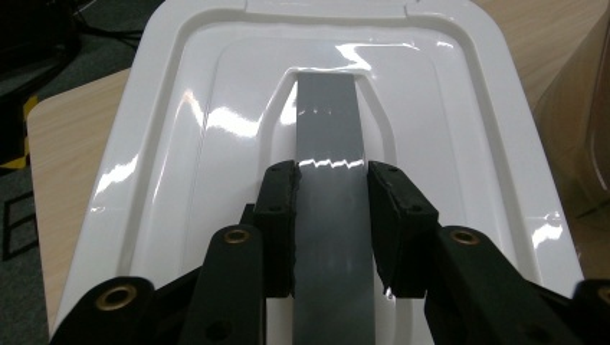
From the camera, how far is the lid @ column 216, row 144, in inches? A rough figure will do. The lid @ column 216, row 144 sits about 4 inches away.
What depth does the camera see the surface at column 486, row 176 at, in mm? The camera is 107 millimeters from the surface at column 486, row 176.
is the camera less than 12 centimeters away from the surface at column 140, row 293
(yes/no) Yes
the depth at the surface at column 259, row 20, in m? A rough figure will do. I'd say 0.15 meters.
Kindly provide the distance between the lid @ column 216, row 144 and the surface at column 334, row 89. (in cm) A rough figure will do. It comes to 5 centimeters.
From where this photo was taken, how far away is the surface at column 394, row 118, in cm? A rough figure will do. That's 12 centimeters.
